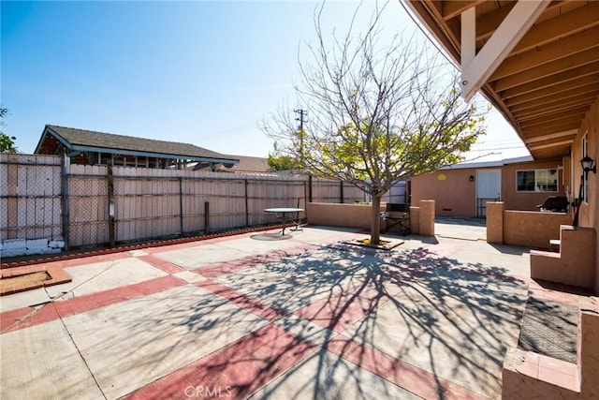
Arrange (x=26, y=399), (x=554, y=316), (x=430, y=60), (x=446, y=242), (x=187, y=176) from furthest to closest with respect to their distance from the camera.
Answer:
(x=187, y=176)
(x=446, y=242)
(x=430, y=60)
(x=554, y=316)
(x=26, y=399)

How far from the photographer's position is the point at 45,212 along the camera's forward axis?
23.8 feet

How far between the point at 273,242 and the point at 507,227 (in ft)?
22.2

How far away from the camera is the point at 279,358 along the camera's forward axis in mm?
2666

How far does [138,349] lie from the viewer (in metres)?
2.84

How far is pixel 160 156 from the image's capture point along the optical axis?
488 inches

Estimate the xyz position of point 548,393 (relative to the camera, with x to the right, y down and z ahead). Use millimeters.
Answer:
(1395, 1083, 1572)

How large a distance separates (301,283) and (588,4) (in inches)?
181

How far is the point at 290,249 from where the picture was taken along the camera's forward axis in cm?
760

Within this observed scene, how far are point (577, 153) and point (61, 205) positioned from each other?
44.5 feet

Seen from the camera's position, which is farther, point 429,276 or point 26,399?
point 429,276

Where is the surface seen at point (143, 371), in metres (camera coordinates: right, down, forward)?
(-1.39, 1.52, 2.50)

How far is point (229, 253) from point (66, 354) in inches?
174

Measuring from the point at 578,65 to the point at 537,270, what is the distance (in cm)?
342

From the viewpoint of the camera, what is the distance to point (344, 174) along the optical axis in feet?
27.3

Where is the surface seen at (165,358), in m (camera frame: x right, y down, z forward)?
(-1.28, 1.51, 2.69)

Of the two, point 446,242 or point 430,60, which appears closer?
point 430,60

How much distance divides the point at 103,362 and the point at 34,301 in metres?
2.57

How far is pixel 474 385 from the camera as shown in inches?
89.3

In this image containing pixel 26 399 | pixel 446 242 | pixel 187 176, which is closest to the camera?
pixel 26 399

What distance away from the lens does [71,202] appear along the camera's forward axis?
770 centimetres

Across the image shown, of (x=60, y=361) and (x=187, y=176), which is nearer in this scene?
(x=60, y=361)

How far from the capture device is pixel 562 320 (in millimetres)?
3236
